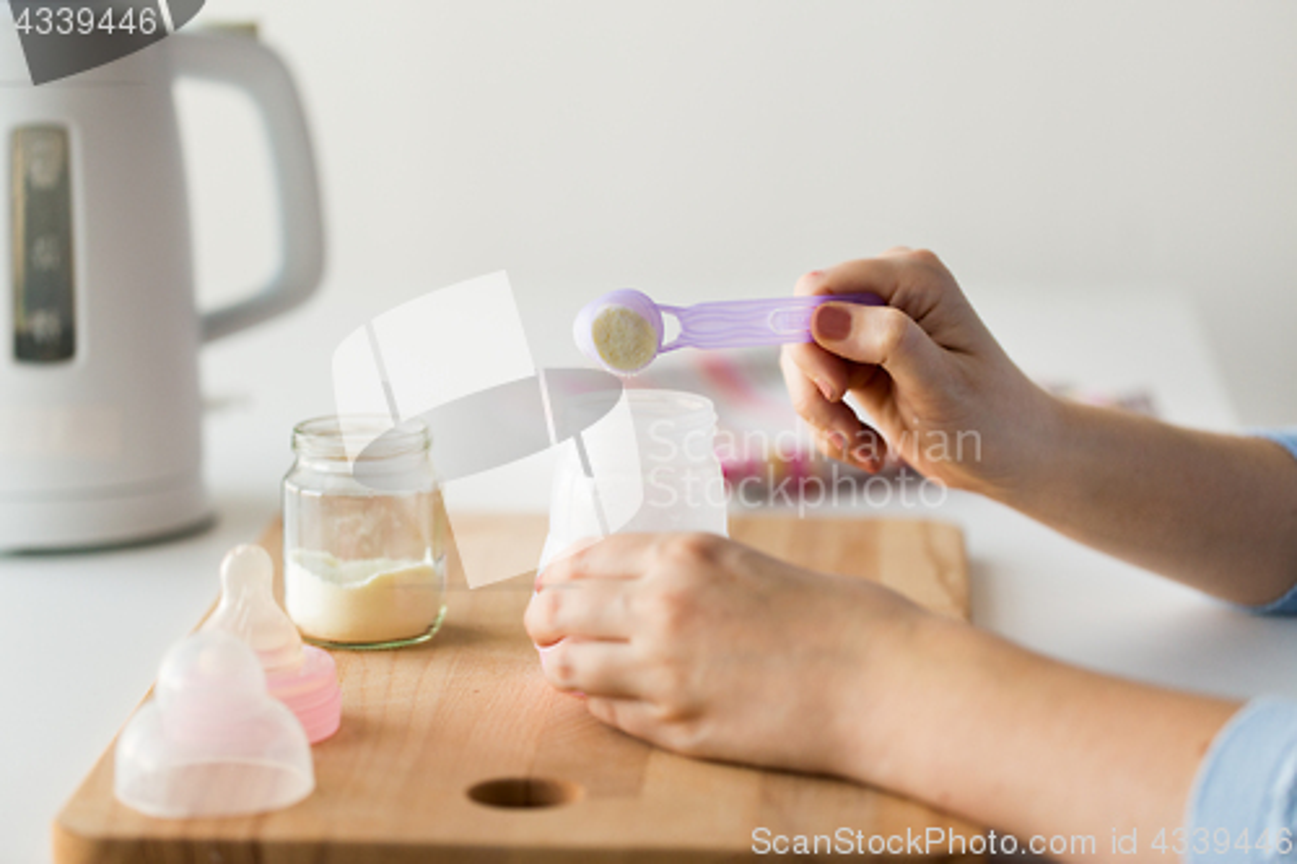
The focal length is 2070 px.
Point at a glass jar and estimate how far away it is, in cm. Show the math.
Location: (364, 535)
Edges: (354, 419), (372, 647)
Span in pixels = √((372 − 354)² + (647 − 419)²) = 229 px
Actual span ≈ 8.8 cm
Depth = focal length × actual span / span in pixels = 2070 × 8.8 / 229 = 79.5 cm
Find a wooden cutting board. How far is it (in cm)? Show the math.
Location: (530, 743)
Edges: (55, 852), (966, 611)
Span in pixels = √((966 − 55)² + (852 − 611)²) = 942 px
Actual span ≈ 30.8 cm
Depth = focal length × actual span / span in pixels = 2070 × 30.8 / 942 = 67.7 cm
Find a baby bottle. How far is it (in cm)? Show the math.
Location: (657, 476)
Edges: (540, 559), (714, 434)
Span in pixels = √((714 − 540)² + (559 − 434)²) = 214 px
Actual span ≈ 7.9 cm
Depth = focal length × actual span / span in pixels = 2070 × 7.9 / 214 = 76.4 cm
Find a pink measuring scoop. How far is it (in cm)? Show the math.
Location: (714, 320)
Edges: (574, 330), (883, 304)
Span in pixels = √((883 − 574)² + (330 − 304)²) = 310 px
Actual span ≈ 12.0 cm
Depth = focal length × actual span / span in pixels = 2070 × 12.0 / 310 = 80.1 cm
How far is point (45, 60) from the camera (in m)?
0.895
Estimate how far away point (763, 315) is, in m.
0.800
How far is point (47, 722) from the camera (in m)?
0.758
